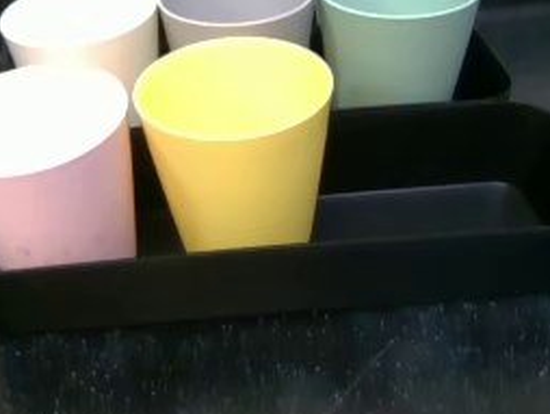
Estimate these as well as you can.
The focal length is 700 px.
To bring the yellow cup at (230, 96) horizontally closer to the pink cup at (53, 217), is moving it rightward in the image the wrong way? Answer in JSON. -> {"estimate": "yes"}
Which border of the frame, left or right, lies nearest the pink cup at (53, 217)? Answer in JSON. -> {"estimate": "left"}
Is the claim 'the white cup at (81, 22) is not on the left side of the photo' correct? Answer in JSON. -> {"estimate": "no"}
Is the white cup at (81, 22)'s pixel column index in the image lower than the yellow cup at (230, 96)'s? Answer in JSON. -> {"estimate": "yes"}
